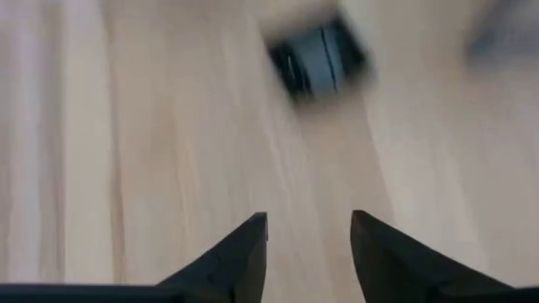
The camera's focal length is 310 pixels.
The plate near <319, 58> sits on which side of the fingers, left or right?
right
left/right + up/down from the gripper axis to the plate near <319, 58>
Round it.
1 inch to the right; 2 inches up
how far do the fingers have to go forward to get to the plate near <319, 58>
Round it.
5 inches
